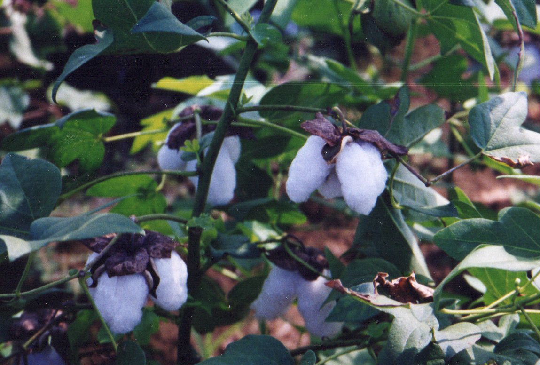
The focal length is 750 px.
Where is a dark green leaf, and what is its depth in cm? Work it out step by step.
Location: (390, 238)
Opposite edges: (368, 216), (426, 276)
Size in pixels = sqrt((426 - 368)^2 + (276 - 216)^2) = 83 px
Real size ≈ 5.3 cm
Distance from the camera = focal length * real size / size in pixels = 750 * 5.3 / 83 = 47.9 cm
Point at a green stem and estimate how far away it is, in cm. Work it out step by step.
Location: (123, 174)
Opposite edges: (60, 195), (196, 172)
Size in pixels = sqrt((196 - 60)^2 + (195 - 172)^2) = 138 px
Real size ≈ 8.7 cm
Distance from the camera = focal length * real size / size in pixels = 750 * 8.7 / 138 = 47.3 cm
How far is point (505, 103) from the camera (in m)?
0.439
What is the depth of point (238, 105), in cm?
47.0
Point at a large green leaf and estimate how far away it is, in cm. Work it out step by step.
Location: (402, 120)
Opposite edges: (360, 119), (443, 120)
Size in pixels = sqrt((443 - 360)^2 + (120 - 119)^2) = 83 px
Real size ≈ 5.3 cm
Distance from the camera = focal length * real size / size in pixels = 750 * 5.3 / 83 = 47.9 cm
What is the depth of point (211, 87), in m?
0.564
